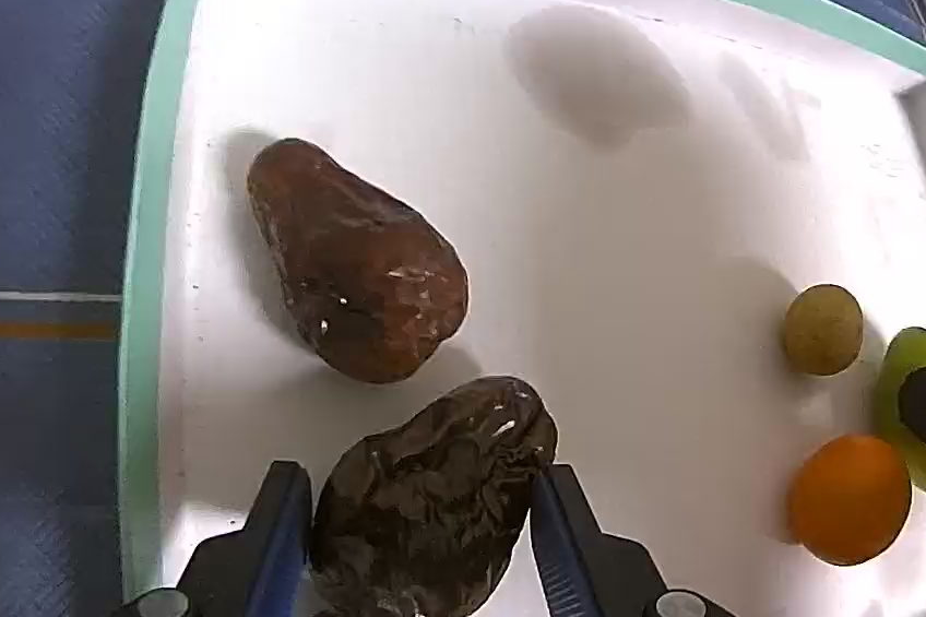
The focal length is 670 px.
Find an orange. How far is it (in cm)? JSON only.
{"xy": [853, 487], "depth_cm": 13.6}
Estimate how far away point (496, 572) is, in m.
0.11
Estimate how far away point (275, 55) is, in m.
0.15
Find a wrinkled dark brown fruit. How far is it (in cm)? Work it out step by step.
Pixel: (375, 285)
Endpoints: (288, 310), (398, 200)
Size in pixels = √((398 - 288)² + (310 - 200)²) = 156 px
Actual size ≈ 2.9 cm
Distance from the camera = focal length · actual size / size in pixels = 670 · 2.9 / 156 = 12.5 cm
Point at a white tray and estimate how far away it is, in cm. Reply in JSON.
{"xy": [648, 137], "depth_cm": 17.7}
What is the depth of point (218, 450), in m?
0.13
